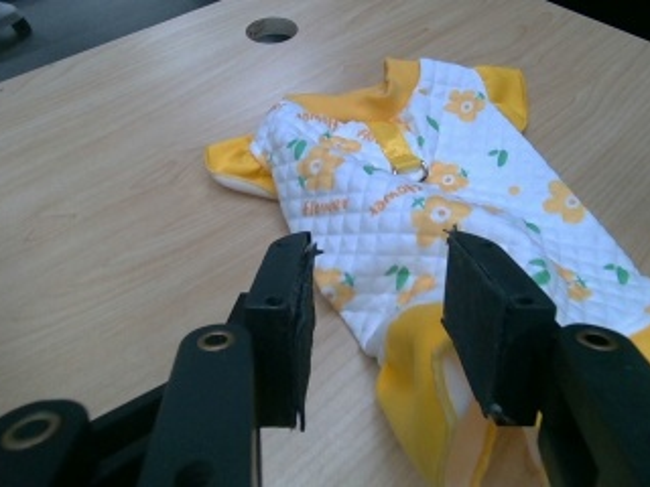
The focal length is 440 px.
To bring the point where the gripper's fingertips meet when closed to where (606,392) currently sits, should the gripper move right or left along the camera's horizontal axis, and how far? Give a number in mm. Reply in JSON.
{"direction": "right", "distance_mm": 24}

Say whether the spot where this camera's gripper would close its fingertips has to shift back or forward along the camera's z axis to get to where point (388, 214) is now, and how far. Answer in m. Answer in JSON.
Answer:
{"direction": "forward", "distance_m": 0.111}

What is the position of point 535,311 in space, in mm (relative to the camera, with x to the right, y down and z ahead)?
(34, 11, 71)

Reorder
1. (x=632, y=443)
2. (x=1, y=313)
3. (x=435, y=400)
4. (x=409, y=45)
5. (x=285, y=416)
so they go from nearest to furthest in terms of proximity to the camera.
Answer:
1. (x=632, y=443)
2. (x=285, y=416)
3. (x=435, y=400)
4. (x=1, y=313)
5. (x=409, y=45)

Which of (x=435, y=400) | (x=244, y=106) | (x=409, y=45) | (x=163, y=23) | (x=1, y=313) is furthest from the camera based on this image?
(x=163, y=23)

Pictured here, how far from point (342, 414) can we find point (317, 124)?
181mm

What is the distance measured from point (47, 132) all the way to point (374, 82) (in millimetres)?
259

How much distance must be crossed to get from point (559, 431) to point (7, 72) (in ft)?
5.829

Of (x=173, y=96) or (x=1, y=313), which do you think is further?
(x=173, y=96)

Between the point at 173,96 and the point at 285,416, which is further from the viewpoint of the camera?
the point at 173,96

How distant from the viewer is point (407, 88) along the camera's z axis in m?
0.319

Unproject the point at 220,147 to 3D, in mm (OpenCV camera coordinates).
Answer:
(-71, -66, 303)

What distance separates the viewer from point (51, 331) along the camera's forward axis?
0.781 ft

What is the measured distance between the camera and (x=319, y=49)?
1.314 ft

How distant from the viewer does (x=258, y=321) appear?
7.4cm

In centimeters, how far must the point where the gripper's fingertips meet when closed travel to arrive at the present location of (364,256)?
11.7

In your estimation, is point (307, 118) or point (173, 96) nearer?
point (307, 118)

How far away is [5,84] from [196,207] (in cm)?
23.5

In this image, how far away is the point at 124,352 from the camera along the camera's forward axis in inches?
9.06

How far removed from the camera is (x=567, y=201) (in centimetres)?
26.2

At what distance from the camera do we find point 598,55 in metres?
0.388

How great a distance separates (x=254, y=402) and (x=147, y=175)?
280mm

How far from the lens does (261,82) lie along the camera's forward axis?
1.216 feet

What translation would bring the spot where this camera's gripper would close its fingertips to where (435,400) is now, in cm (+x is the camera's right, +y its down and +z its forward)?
(2.8, 5.0, 4.7)

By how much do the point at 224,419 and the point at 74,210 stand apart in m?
0.283

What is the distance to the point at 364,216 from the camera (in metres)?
0.230

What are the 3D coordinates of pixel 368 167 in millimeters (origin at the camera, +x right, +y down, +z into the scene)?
(24, -42, 245)
